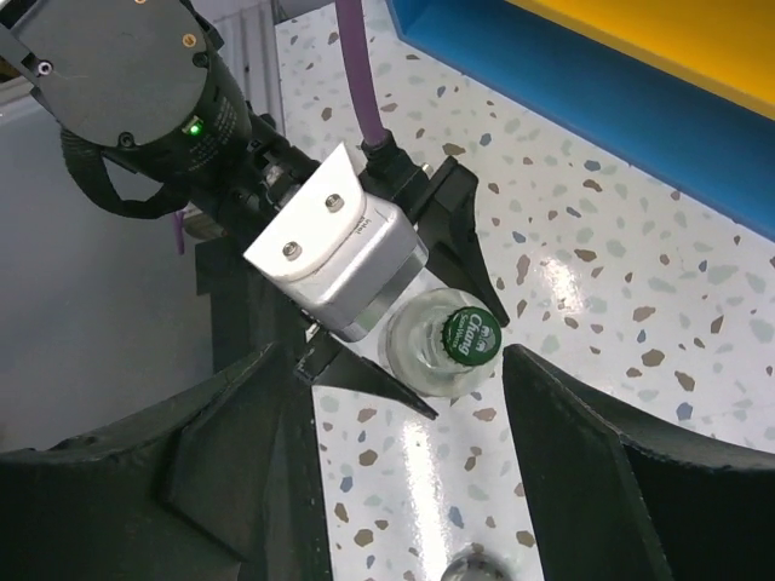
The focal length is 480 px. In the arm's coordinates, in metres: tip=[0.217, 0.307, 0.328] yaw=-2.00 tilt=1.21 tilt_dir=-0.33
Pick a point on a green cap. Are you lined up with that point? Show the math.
Green cap: pixel (472, 329)
Spot straight below the gripper: (482, 421)
Gap right in the picture ≈ 0.019 m (as if seen from straight overhead; perspective puts the point's pixel left of the landing spot)
Gap up in the picture ≈ 0.023 m
Picture right, in the arm's axes = (cos(yaw), sin(yaw)) = (cos(-2.00), sin(-2.00)) = (-0.416, -0.909)
Picture up, in the arm's axes = (-sin(yaw), cos(yaw)) = (0.909, -0.416)
Move = gap right × picture right + gap up × picture up = 0.019 × (-0.416, -0.909) + 0.023 × (0.909, -0.416) = (0.013, -0.027) m
New position = tip + move = (0.217, 0.307) + (0.013, -0.027) = (0.230, 0.280) m
Length of the move = √(0.013² + (-0.027)²) = 0.030 m
Lined up (within 0.02 m)? 0.030 ≥ 0.02, so no
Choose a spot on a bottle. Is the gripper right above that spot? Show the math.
Bottle: pixel (448, 329)
Spot straight below the gripper: (482, 421)
Gap right in the picture ≈ 0.009 m (as if seen from straight overhead; perspective puts the point's pixel left of the landing spot)
Gap up in the picture ≈ 0.024 m
Picture right, in the arm's axes = (cos(yaw), sin(yaw)) = (cos(-2.00), sin(-2.00)) = (-0.416, -0.909)
Picture up, in the arm's axes = (-sin(yaw), cos(yaw)) = (0.909, -0.416)
Move = gap right × picture right + gap up × picture up = 0.009 × (-0.416, -0.909) + 0.024 × (0.909, -0.416) = (0.018, -0.018) m
New position = tip + move = (0.217, 0.307) + (0.018, -0.018) = (0.235, 0.289) m
Length of the move = √(0.018² + (-0.018)²) = 0.025 m
Lined up (within 0.02 m)? 0.025 ≥ 0.02, so no
